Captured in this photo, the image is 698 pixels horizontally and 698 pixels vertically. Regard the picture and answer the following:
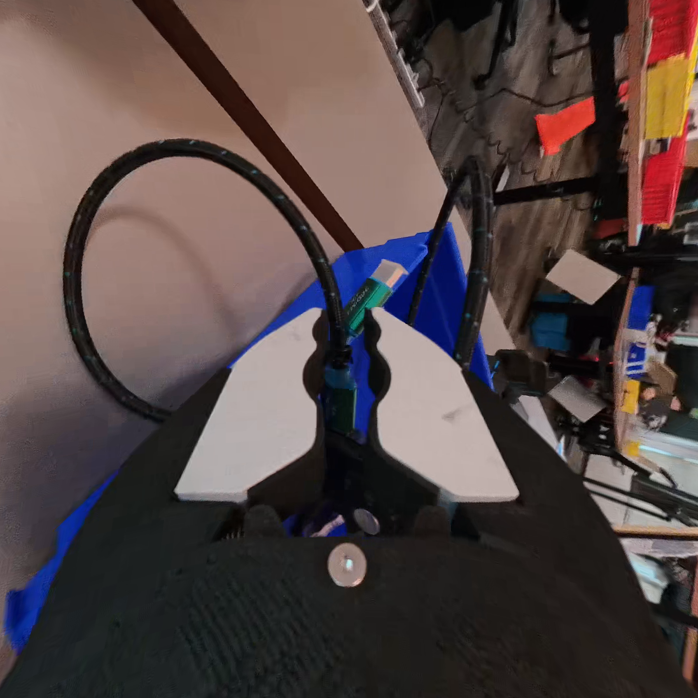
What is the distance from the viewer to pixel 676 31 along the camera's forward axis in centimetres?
95.8

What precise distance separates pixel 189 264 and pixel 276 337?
0.438 ft

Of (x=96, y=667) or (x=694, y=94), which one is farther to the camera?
(x=694, y=94)

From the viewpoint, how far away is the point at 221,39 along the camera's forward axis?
195 mm

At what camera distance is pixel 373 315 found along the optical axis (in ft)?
0.393

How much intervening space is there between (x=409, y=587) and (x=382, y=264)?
0.130 m

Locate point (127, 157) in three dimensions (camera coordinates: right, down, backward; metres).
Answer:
(-0.103, -0.089, -0.149)

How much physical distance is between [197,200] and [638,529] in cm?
88.7

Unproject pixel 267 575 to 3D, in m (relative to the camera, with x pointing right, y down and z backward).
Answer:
(-0.012, 0.033, -0.050)

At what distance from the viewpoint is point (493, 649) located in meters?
0.044

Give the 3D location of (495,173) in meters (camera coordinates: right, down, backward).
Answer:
(0.950, -1.152, -2.106)

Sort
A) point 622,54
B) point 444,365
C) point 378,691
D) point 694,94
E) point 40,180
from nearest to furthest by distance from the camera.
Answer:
point 378,691, point 444,365, point 40,180, point 622,54, point 694,94

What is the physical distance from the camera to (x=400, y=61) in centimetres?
127.6

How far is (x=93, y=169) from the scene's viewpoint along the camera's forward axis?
0.164 m

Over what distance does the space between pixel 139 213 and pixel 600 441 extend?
16.257 feet

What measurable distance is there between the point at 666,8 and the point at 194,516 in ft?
5.385

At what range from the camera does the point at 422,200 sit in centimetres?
37.0

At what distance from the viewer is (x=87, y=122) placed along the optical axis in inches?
6.27

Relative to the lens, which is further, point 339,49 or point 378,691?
point 339,49

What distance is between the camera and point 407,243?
0.737 ft

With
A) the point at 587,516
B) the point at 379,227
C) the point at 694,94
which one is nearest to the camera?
the point at 587,516

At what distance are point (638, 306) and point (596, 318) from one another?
282 mm

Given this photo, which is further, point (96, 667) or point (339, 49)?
point (339, 49)
